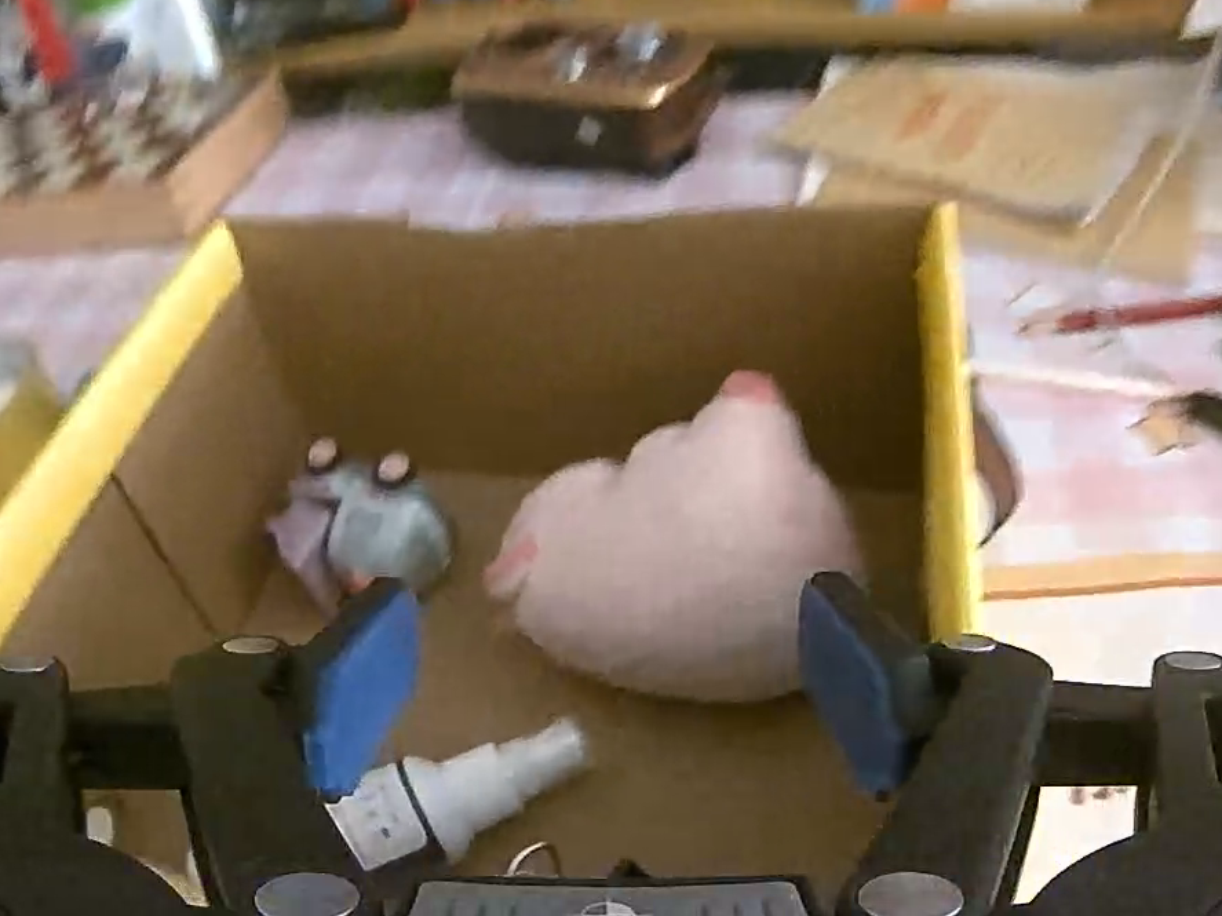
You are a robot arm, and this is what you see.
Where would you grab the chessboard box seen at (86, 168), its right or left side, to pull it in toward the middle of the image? right
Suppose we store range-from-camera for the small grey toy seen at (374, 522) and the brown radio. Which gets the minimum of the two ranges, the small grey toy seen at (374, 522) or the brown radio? the small grey toy
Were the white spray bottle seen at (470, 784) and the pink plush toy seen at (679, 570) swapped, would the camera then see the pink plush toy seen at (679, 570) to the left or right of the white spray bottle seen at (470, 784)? left
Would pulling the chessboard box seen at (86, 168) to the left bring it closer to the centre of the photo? no
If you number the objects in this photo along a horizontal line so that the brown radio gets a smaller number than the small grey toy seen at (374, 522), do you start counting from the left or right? right
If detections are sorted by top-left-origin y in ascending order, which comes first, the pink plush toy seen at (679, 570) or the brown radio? the brown radio
